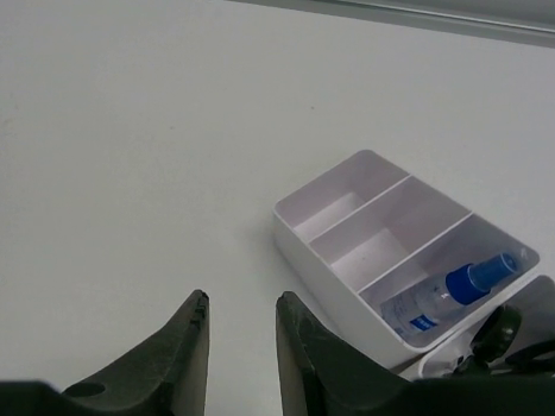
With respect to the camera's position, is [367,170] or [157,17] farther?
[157,17]

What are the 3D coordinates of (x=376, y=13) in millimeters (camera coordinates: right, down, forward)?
(111, -220, 545)

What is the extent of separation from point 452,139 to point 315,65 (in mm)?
158

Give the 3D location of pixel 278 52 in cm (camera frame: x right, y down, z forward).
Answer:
(0.1, -16.6, 51.0)

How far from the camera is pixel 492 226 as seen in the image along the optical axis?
0.291 meters

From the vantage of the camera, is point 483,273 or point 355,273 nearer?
point 483,273

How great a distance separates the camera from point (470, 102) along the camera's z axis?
0.477 meters

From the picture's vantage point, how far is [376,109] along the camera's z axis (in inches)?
18.68

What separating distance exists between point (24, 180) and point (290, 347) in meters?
0.435

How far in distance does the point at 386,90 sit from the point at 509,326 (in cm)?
31.2

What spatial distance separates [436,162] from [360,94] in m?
0.103

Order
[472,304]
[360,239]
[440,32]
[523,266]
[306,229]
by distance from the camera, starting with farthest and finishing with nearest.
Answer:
[440,32], [306,229], [360,239], [472,304], [523,266]

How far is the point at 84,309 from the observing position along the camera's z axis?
38.9cm

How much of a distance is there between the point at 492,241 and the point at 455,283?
0.110ft

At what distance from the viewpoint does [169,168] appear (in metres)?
0.450

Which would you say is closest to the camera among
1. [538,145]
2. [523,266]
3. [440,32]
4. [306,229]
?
[523,266]

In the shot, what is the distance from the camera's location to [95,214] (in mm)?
429

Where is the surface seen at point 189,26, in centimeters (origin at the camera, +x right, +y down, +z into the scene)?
(-10.0, -20.5, 53.1)

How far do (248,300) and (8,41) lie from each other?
0.421m

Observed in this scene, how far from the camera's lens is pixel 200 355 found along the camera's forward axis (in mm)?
111

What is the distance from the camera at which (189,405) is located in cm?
9.1

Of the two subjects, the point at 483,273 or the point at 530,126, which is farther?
the point at 530,126

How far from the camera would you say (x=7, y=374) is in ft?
1.197
